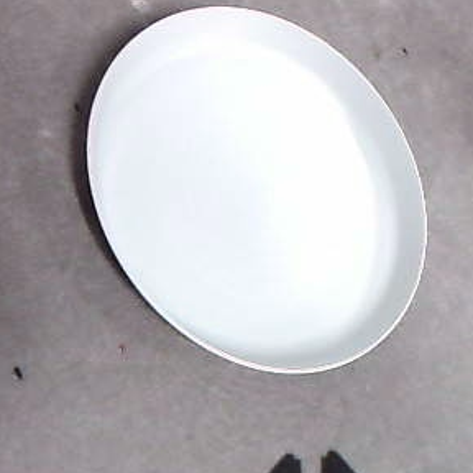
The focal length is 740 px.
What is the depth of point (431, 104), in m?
0.463
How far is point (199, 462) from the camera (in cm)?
32.6
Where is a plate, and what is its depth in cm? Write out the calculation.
Pixel: (255, 179)
Edge pixels: (119, 52), (393, 326)
Span in the image = √((393 − 119)² + (326 − 52)²) = 387 px
Physical span ≈ 18.6 cm
Distance from the camera = focal length × physical span ÷ span in the image = 740 × 18.6 ÷ 387 = 35.6 cm
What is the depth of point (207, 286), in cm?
34.4
